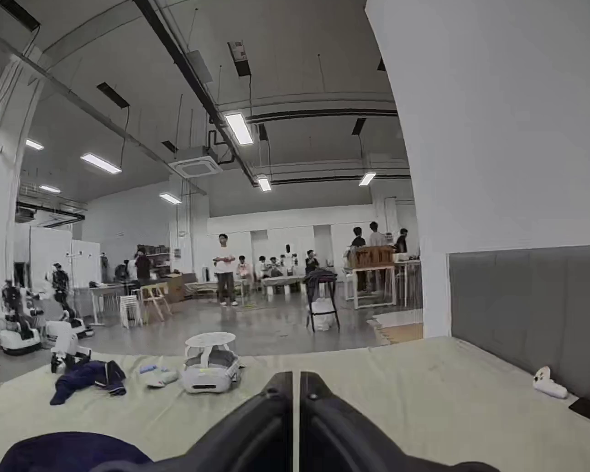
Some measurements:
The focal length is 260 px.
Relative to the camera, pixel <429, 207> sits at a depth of 1.37 metres.
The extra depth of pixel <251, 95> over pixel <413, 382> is 5.26 metres.
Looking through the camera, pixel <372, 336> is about 2.68 metres away.
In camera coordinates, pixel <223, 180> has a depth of 8.17 metres.
